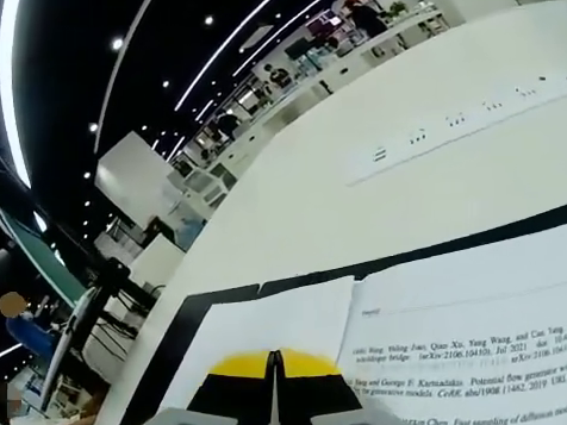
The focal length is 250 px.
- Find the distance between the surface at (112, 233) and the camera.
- The depth is 175.3 in.
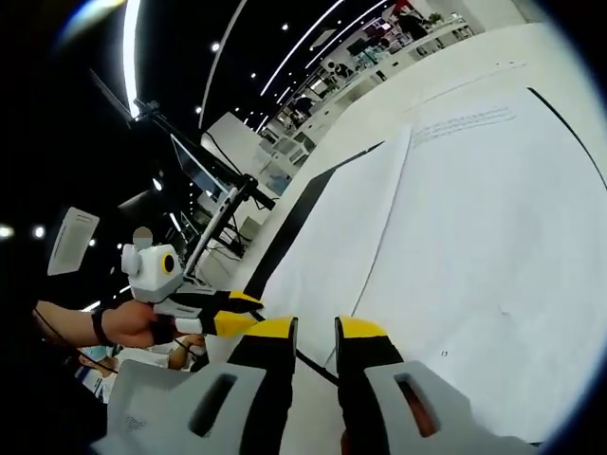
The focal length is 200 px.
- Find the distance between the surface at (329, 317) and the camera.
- The depth is 5.8 in.
